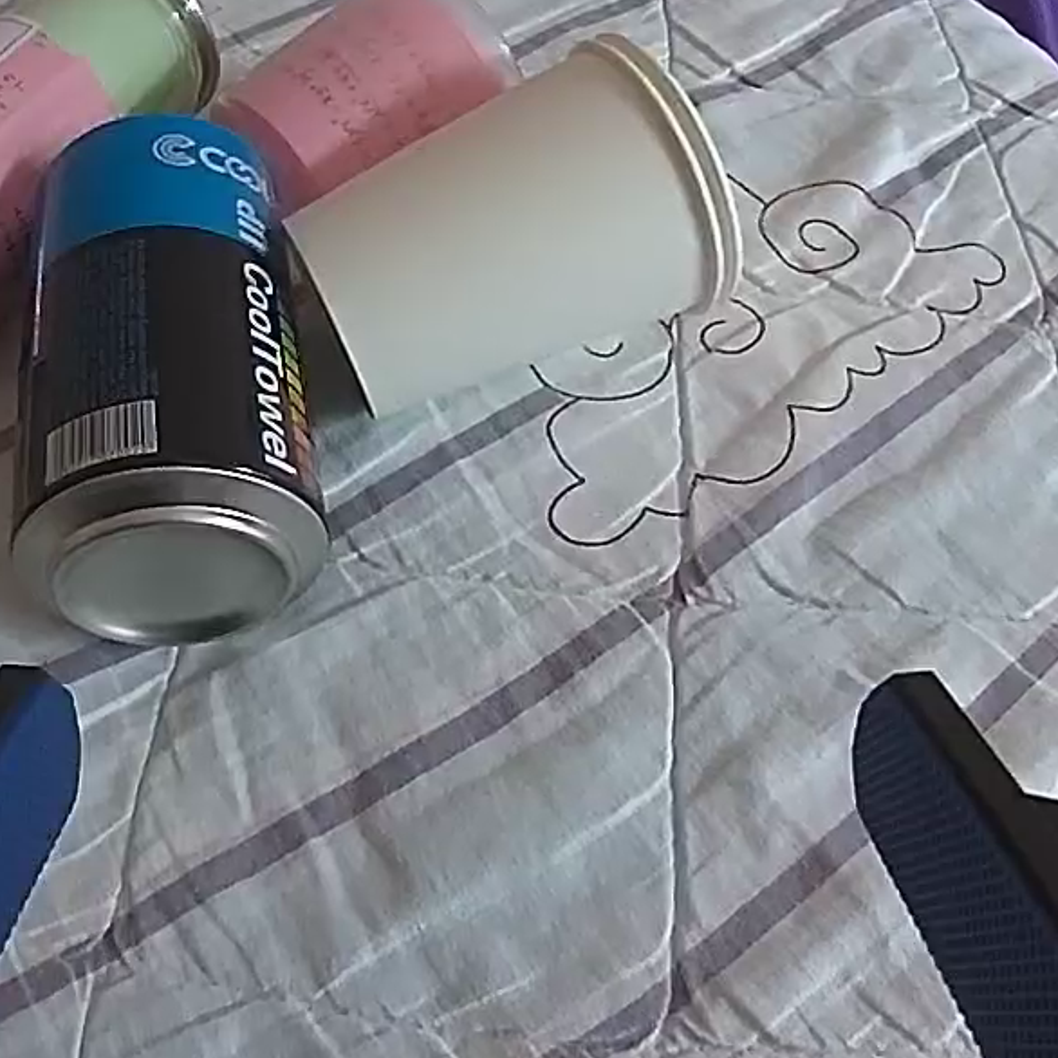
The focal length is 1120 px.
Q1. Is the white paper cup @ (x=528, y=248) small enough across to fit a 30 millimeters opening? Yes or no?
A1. No.

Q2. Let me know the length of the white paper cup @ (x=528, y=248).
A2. 95 millimeters.

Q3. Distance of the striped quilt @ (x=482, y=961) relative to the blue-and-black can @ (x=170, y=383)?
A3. 125 millimeters.

